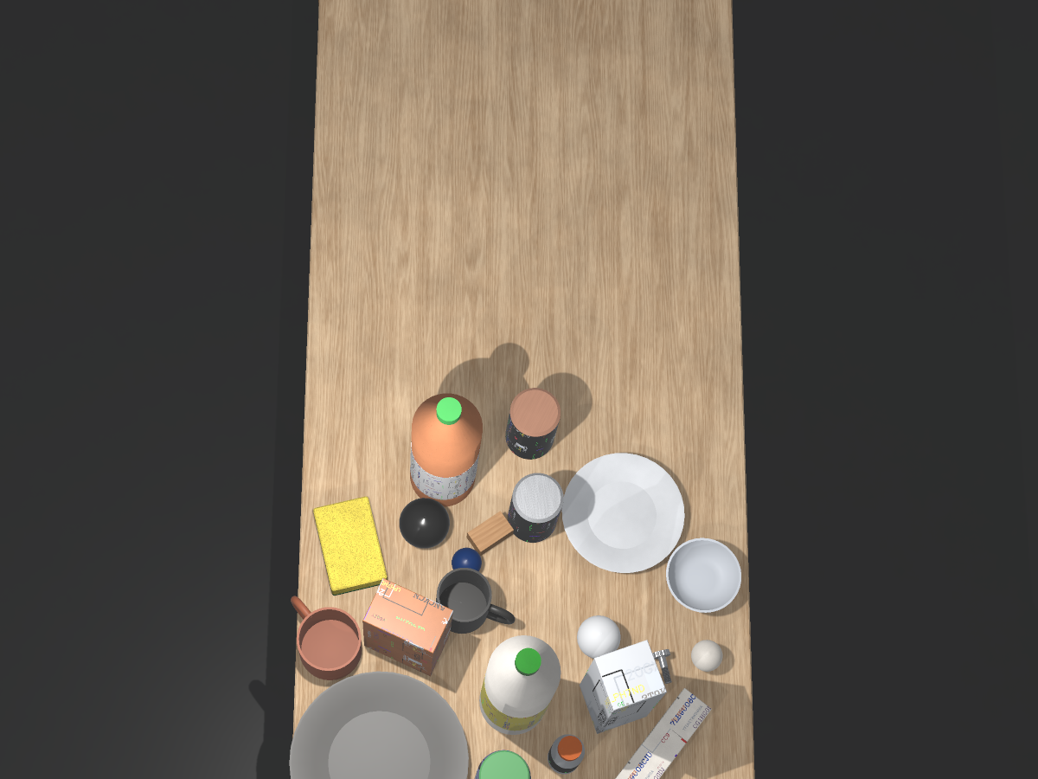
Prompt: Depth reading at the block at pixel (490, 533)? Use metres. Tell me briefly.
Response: Maybe 2.73 metres.

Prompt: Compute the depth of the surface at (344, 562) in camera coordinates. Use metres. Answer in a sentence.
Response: Its depth is about 2.70 metres.

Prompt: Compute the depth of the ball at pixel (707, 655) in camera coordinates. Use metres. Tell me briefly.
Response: 2.69 metres or so.

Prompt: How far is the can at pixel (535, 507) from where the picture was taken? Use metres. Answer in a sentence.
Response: The camera is 2.65 metres from the can at pixel (535, 507).

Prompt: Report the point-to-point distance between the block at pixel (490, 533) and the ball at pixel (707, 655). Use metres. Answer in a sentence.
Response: I get 0.32 metres.

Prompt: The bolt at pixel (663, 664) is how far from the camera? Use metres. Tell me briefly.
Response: Somewhere near 2.70 metres.

